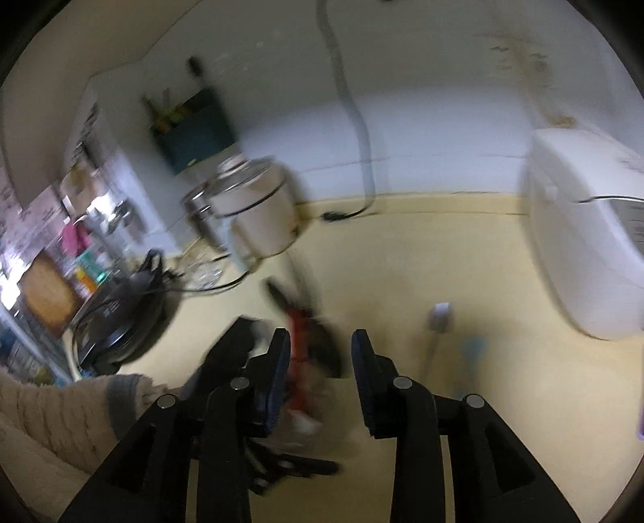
distance camera to the pale blue utensil located at 473,348 (centimetres): 24
the metal spoon located at 439,318 depth value (centimetres): 29
point 333,328 distance from lens (centimetres): 34
point 256,237 distance from lens (centimetres): 48
point 431,119 z distance from camera (centimetres): 35
distance between the metal spoon located at 439,318 and point 455,416 (centimetres): 26
point 455,416 observed depth (centimetres): 6
sensor-to-point 232,164 distance (centimetres): 43
